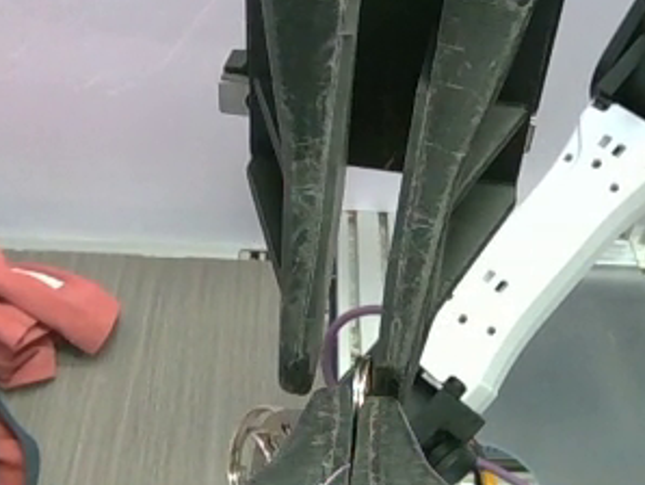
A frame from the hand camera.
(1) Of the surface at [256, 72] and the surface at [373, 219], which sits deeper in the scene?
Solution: the surface at [373, 219]
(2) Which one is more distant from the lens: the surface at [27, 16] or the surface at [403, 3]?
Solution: the surface at [27, 16]
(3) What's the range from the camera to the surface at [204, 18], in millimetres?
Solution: about 682 mm
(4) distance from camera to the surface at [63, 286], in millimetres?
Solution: about 669 mm
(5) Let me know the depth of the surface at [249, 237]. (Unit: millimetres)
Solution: about 827 mm
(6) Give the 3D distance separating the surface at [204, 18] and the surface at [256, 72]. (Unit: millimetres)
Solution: about 511 mm
